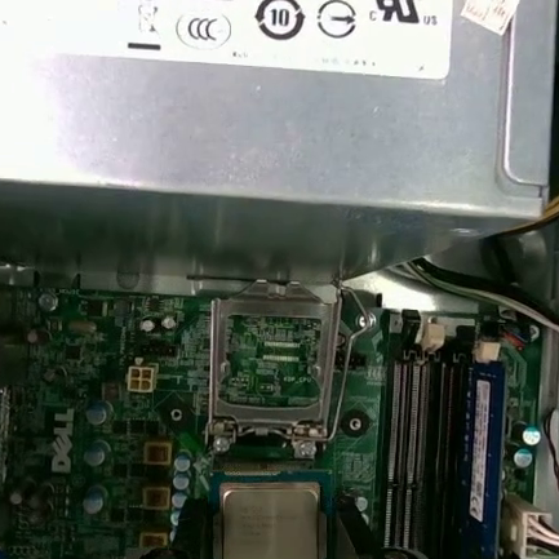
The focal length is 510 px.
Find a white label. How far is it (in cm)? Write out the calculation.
Position in the image: (483, 387)
Edges: (476, 518), (483, 381)
Apparent size = sqrt((483 - 476)^2 + (518 - 381)^2) = 137 px
Physical size ≈ 5.3 cm
Depth = focal length * physical size / apparent size = 510 * 5.3 / 137 = 19.7 cm
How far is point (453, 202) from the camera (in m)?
0.074
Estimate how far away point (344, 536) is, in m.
0.131
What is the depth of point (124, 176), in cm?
7.2
